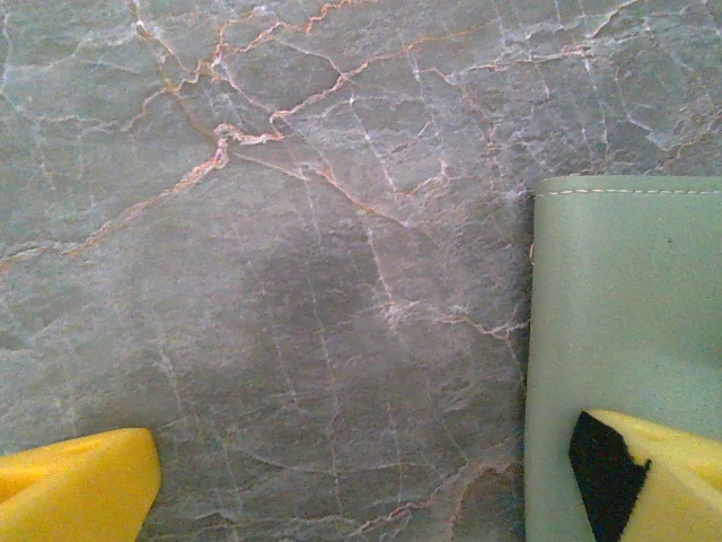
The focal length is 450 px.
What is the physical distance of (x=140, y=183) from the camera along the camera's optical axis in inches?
3.73

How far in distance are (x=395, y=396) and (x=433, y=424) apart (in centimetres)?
1.1

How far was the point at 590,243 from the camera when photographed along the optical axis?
0.090 m

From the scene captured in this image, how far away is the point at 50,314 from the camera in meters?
0.092

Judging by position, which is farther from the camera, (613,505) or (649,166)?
(649,166)

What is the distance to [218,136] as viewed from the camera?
9.7 centimetres

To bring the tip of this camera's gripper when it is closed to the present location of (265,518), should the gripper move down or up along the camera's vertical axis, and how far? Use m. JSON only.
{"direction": "down", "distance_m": 0.020}

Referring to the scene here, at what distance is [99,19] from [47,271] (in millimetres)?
55

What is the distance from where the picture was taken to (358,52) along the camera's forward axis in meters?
0.100

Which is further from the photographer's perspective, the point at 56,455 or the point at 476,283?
the point at 476,283

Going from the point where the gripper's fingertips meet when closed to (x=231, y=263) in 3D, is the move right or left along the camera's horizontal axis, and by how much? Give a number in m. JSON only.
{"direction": "left", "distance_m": 0.028}

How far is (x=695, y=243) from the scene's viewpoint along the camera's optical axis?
0.295 ft

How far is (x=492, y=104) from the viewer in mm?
103

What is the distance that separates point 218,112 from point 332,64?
0.090 feet

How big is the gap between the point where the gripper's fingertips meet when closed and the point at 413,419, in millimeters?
14

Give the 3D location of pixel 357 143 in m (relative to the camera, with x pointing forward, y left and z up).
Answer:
(0.100, 0.000, 0.029)

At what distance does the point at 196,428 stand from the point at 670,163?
128 mm

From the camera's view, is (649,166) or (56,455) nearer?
(56,455)

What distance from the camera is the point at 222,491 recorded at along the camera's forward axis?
0.096 metres

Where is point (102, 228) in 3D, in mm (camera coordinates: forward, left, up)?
(94, 54, 9)

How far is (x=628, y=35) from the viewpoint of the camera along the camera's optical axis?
0.107 m

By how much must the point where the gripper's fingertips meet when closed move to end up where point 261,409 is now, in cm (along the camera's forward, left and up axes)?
(0.3, 2.2, 0.5)

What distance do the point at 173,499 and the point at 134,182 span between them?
0.069 m

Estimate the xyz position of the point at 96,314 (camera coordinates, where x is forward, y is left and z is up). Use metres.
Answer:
(0.093, 0.055, -0.009)

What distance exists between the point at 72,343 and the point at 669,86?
0.151 m
